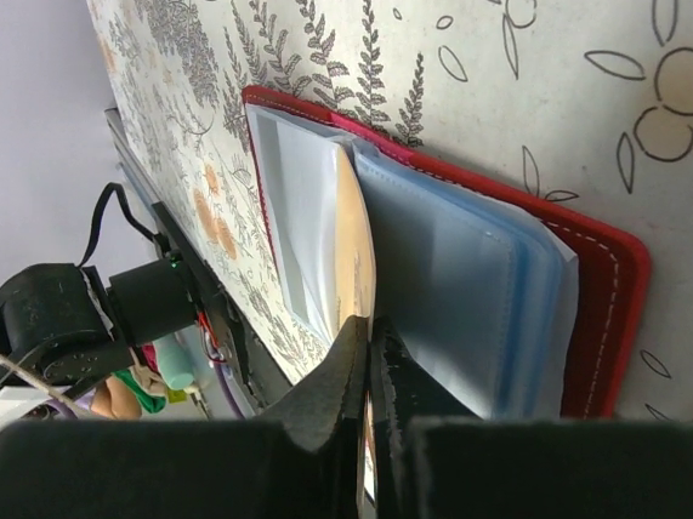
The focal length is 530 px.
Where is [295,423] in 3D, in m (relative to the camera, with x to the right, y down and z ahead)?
(-0.007, 0.023, 0.074)

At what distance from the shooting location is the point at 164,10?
0.27m

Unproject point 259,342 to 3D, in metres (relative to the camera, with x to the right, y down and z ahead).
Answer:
(-0.058, 0.055, 0.354)

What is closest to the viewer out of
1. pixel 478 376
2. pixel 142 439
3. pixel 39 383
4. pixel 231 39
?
pixel 142 439

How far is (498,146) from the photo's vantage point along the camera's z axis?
10.4 cm

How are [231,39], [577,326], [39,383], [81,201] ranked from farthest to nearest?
[81,201] → [39,383] → [231,39] → [577,326]

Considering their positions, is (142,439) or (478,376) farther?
(478,376)

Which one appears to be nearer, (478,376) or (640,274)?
(640,274)

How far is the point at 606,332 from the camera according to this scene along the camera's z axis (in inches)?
3.67

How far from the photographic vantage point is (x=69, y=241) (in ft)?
2.32

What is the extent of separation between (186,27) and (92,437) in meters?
0.26

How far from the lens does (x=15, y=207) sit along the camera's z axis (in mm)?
647

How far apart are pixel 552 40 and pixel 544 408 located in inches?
2.89

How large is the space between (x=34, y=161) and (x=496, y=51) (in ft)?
2.20

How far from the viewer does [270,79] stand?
0.19 metres

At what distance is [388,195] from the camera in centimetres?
13.0

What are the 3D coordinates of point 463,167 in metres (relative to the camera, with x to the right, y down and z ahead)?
(0.026, -0.020, 0.115)

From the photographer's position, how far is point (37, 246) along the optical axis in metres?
0.69

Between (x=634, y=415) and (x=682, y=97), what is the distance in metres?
0.06

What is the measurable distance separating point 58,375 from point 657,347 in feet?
1.31

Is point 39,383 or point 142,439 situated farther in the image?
point 39,383

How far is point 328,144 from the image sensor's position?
146 millimetres

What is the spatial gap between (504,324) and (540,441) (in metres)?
0.08
